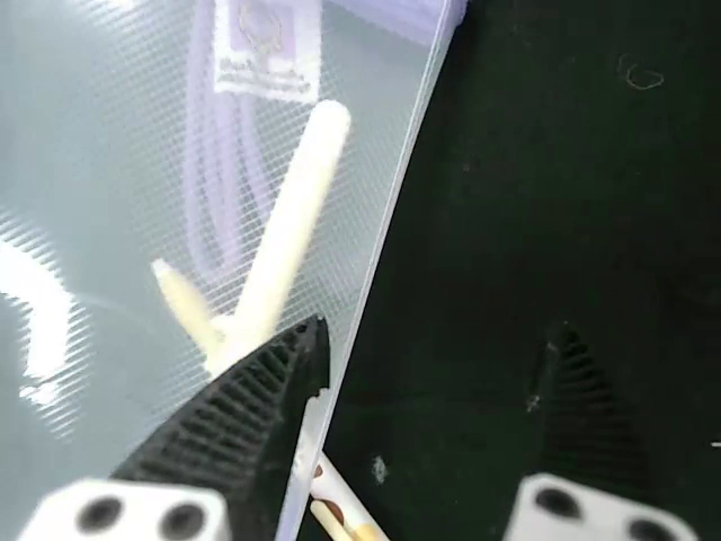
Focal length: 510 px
Euclidean the small white label at pixel [265, 51]–the spot at pixel [119, 156] (centimetres)	5
closest to lens, the spot at pixel [119, 156] or the spot at pixel [261, 419]	spot at pixel [261, 419]
depth of the small white label at pixel [265, 51] (centimetres)	14
depth of the spot at pixel [708, 221] (centimetres)	15
